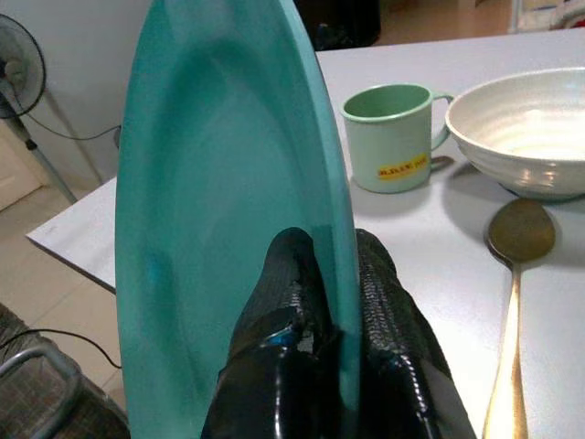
[request] Looking at the picture, what's the actual width of the pale green mug at (393, 134) in cm? Just the number.
[reply] 8.2
[request] From the camera's point of view, is the gold-coloured spoon at (515, 264) or the pale green mug at (393, 134) farther away?
[reply] pale green mug
[request] Judging from the image, how far is the gold-coloured spoon at (515, 264) from the pale green mug at (393, 134) in cm? Just the number.
[reply] 14.9
